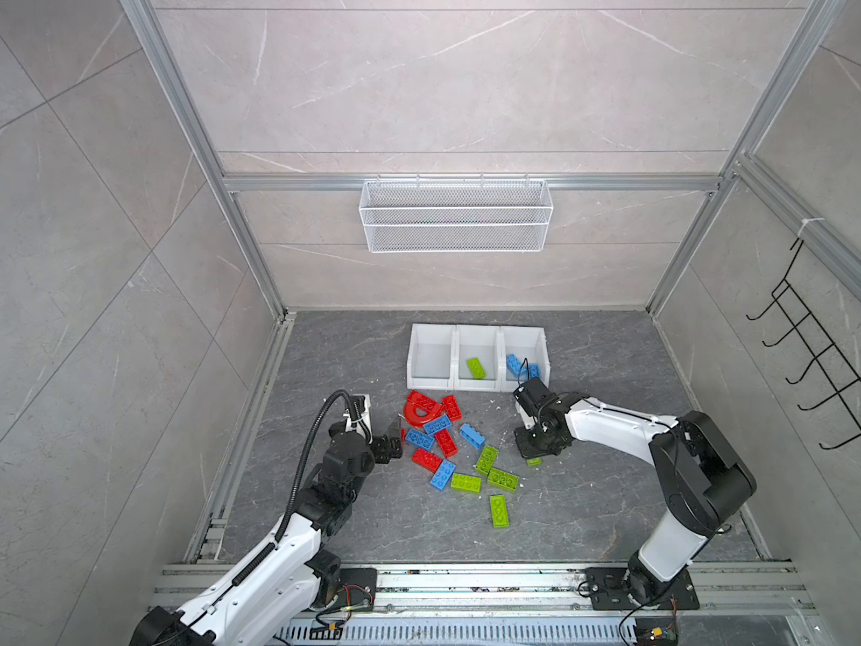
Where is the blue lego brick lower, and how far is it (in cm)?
(440, 477), 88.1 cm
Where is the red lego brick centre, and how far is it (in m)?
(442, 436), 0.936 m
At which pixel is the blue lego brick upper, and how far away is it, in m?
(441, 423), 0.958 m
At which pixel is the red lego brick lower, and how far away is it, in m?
(427, 460), 0.901 m
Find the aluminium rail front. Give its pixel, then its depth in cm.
(730, 590), 76.6 cm
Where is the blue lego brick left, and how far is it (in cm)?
(420, 440), 93.3 cm
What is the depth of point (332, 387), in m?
1.053
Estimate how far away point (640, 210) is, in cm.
101.3
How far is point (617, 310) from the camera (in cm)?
124.9
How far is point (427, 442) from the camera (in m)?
0.927
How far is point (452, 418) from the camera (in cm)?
98.3
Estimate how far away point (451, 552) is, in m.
0.798
